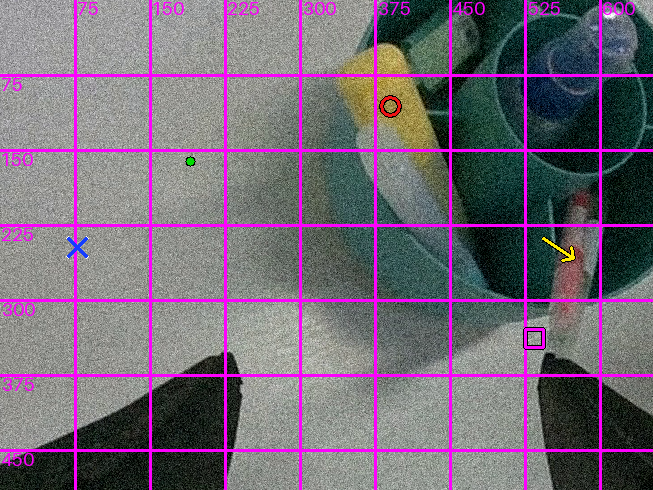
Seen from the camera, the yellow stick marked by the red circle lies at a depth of 23 centimeters.
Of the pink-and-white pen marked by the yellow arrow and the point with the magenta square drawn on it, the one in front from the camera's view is the pink-and-white pen marked by the yellow arrow.
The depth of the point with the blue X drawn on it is 32 centimeters.
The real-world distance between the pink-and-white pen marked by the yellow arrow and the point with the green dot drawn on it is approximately 18 centimeters.
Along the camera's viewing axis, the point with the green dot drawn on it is 33 centimeters out.
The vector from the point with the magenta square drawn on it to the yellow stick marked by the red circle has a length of 17 centimeters.
